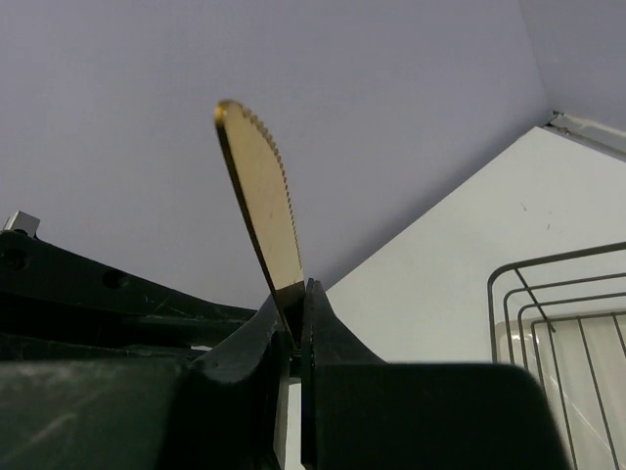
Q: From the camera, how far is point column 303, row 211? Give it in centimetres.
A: ~66.7 centimetres
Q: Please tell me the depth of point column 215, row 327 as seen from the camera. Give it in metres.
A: ~0.148 metres
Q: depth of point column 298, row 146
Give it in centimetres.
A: ~59.9 centimetres
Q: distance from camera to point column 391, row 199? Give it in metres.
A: ~0.700 metres
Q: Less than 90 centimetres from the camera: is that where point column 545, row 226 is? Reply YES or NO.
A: YES
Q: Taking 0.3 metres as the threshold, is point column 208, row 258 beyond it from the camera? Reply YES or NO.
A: YES
